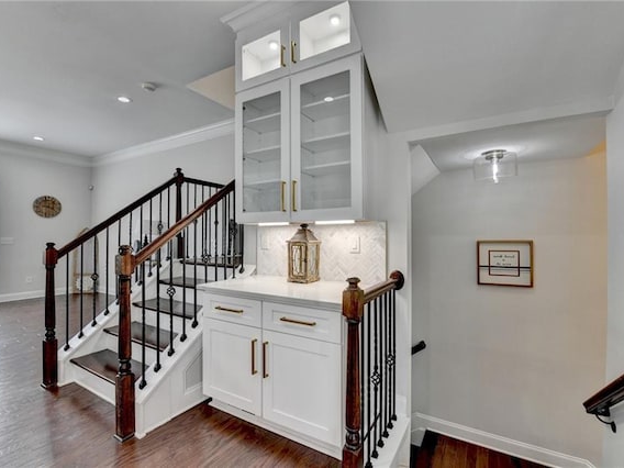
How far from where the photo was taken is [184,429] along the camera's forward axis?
2.01 meters

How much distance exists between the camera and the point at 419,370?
323cm

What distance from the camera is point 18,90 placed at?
3.48 m

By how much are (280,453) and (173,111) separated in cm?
382

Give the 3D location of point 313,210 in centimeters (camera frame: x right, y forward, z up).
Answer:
(2, 206, 15)

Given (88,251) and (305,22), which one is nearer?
(305,22)

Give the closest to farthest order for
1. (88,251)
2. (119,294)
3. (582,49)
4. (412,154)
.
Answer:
(582,49)
(119,294)
(412,154)
(88,251)

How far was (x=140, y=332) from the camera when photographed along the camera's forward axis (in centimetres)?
267

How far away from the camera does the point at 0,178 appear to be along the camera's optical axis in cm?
544

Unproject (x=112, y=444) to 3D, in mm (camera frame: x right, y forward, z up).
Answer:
(-1140, 1850, -1208)

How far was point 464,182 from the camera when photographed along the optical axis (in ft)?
10.0

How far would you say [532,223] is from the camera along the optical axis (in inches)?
109

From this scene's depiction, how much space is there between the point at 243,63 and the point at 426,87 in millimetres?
1366

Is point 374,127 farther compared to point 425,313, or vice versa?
point 425,313

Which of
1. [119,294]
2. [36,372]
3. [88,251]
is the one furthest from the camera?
[88,251]

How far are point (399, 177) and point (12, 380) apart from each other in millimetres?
3395

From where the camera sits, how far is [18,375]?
8.87 ft

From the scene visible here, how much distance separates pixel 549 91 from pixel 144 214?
5.53m

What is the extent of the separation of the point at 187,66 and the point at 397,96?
2.02 m

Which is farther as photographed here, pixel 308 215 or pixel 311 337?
pixel 308 215

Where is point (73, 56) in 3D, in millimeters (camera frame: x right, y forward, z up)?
(-2014, 2744, 1500)

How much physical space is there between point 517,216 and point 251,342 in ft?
8.55

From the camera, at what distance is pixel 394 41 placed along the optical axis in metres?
1.56
